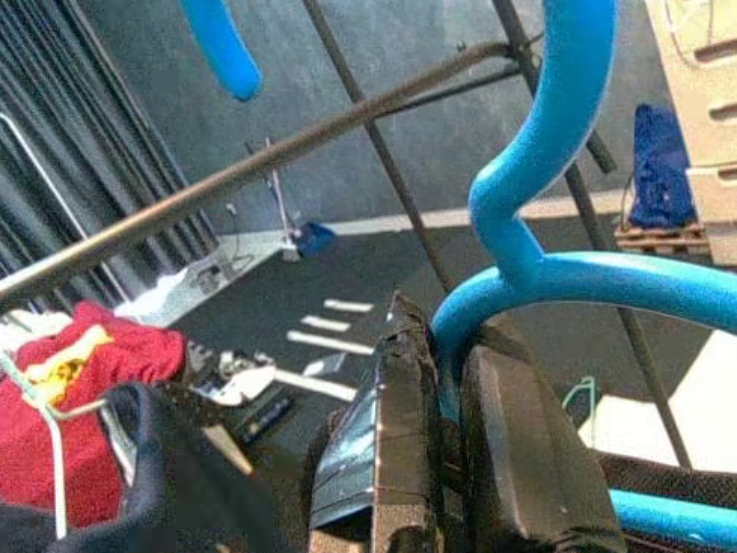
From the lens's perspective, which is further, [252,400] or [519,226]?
[252,400]

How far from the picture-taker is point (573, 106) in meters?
0.065

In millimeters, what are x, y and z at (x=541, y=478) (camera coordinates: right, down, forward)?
(18, 21, 64)

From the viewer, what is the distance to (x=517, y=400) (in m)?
0.073

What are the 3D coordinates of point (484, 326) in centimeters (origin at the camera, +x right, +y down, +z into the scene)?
(1.6, 0.7, 8.4)

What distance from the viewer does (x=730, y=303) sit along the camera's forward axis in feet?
0.221

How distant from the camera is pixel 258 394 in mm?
1679

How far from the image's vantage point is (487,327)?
0.083 meters

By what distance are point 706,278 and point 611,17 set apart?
0.103 feet

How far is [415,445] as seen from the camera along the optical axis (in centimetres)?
6.7

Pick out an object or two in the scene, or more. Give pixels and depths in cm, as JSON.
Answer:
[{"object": "dark metal rail", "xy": [234, 172], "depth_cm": 48.4}]

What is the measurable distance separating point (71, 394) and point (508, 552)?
1.357 meters

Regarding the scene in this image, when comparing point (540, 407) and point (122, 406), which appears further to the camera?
point (122, 406)

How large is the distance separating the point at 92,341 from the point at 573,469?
56.93 inches

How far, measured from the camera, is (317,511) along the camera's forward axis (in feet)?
0.220

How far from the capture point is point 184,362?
4.335 feet
